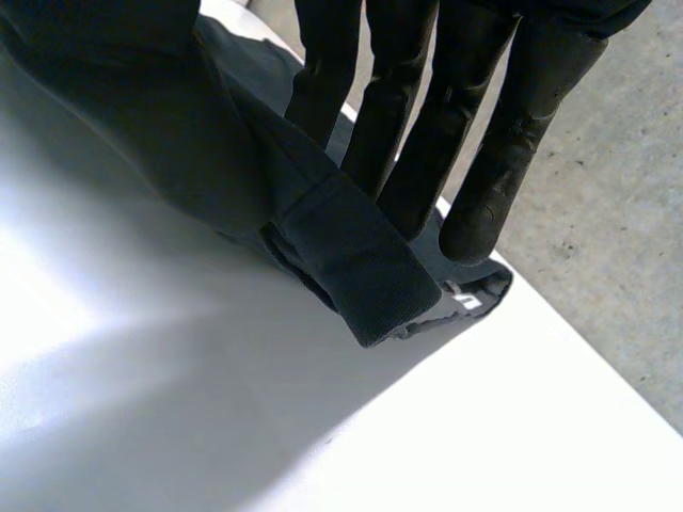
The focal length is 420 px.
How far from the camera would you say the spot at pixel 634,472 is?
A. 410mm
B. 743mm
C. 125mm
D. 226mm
A
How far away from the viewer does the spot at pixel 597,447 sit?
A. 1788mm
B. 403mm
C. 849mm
B
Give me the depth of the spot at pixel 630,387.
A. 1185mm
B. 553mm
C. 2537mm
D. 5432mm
B
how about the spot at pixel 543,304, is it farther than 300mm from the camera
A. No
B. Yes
B
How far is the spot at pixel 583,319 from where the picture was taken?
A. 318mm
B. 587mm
B
